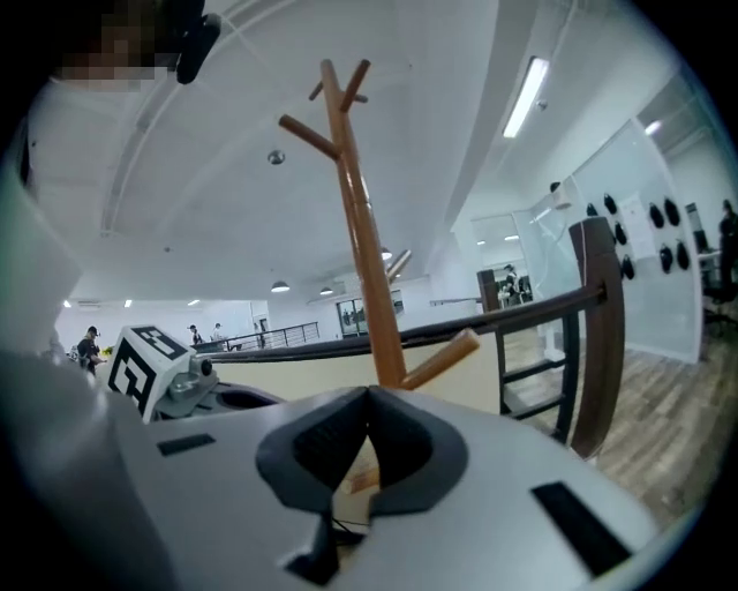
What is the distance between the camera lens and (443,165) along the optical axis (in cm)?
161.6

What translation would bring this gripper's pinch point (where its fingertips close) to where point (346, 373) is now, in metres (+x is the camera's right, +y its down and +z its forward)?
(-0.069, 0.187, 0.410)

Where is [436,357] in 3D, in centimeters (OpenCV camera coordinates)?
(6.1, 5.6, 15.1)

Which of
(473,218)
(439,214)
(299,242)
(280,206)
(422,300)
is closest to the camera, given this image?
(439,214)

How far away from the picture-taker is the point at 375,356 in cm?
18.2

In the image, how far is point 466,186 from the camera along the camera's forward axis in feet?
5.053

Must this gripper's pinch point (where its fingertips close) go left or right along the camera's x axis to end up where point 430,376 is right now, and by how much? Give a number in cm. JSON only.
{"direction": "right", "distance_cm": 6.4}

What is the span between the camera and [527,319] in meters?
0.445

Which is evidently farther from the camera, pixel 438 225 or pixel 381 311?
pixel 438 225

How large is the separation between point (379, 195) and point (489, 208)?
223.3cm

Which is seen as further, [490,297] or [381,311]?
[490,297]

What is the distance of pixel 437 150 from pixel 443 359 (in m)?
2.363

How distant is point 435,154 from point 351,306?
6.008 metres

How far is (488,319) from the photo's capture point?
0.477 metres

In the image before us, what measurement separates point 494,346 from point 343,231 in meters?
4.676

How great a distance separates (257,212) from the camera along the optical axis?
10.041ft

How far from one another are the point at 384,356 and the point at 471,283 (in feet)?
10.096

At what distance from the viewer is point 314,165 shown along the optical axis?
2392mm

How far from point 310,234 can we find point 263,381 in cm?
443.3

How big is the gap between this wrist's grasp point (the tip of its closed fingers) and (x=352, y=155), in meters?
0.250

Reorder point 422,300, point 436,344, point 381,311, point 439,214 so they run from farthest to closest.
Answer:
point 422,300
point 439,214
point 436,344
point 381,311

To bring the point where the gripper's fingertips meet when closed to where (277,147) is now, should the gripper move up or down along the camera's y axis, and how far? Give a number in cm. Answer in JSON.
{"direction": "up", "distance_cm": 218.3}

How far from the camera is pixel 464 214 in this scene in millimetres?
2745

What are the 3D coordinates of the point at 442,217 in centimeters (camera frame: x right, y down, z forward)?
(106.2, -118.0, 235.5)

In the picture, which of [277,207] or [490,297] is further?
[277,207]

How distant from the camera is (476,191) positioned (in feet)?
8.622

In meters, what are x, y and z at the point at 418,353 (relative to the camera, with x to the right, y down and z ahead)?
(0.131, 0.159, 0.462)
